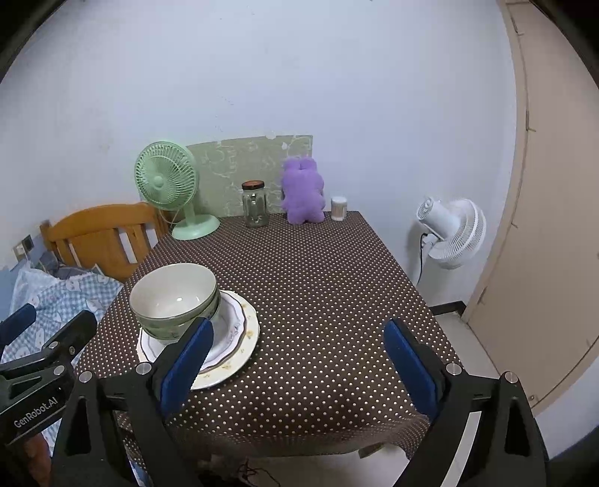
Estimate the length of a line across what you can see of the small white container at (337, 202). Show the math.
Actual span ~ 8.3 cm
Edge pixels: (338, 221), (339, 196)
Span in the image = sqrt((339 - 338)**2 + (221 - 196)**2) = 25 px
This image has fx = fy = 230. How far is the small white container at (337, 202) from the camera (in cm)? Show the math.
Distance = focal length * actual span / span in the image = 230 * 8.3 / 25 = 76.4 cm
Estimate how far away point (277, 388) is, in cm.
28.5
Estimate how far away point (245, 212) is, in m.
0.703
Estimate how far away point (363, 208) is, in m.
0.858
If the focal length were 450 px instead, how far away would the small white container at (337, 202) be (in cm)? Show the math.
Distance = focal length * actual span / span in the image = 450 * 8.3 / 25 = 149.4 cm
